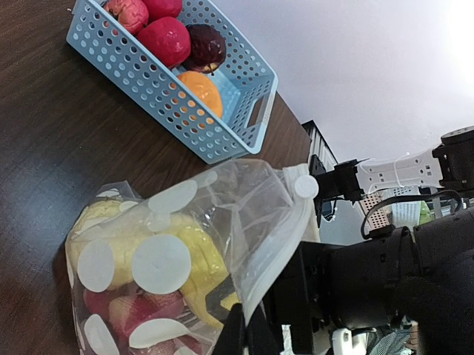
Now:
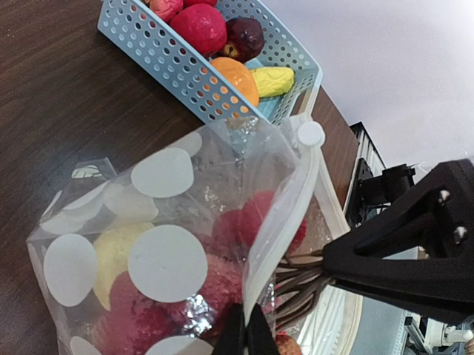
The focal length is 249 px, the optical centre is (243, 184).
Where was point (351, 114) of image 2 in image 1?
[303, 112]
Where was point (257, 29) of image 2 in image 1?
[220, 41]
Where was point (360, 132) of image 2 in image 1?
[312, 129]
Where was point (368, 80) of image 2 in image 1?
[319, 82]
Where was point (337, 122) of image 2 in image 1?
[290, 122]
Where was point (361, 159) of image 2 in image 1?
[313, 155]
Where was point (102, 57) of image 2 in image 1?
[72, 71]
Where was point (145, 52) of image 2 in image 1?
[115, 66]
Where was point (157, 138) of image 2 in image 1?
[129, 150]
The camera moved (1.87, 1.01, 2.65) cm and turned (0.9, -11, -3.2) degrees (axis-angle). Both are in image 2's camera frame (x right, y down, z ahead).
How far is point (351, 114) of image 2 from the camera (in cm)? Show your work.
Match in image 1: (303, 112)
Lens distortion: too large to triangulate
Depth: about 62.4 cm
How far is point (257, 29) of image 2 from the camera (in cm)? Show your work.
Match in image 1: (220, 41)
Lens distortion: too large to triangulate
Depth: about 31.2 cm
